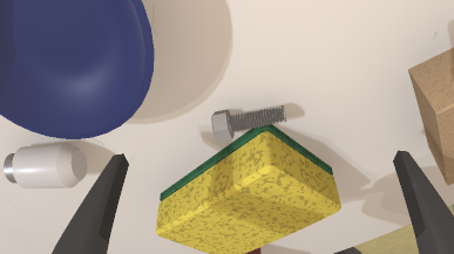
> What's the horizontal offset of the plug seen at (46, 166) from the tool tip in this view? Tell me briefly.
Something like 11.0 centimeters to the left.
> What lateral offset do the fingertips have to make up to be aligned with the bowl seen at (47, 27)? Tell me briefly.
About 8.3 centimeters to the left, I think.
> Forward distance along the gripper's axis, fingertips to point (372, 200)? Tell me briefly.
Something like 3.4 centimeters.
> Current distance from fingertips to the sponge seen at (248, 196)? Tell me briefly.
approx 3.1 centimeters
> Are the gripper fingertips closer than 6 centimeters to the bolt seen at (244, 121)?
Yes
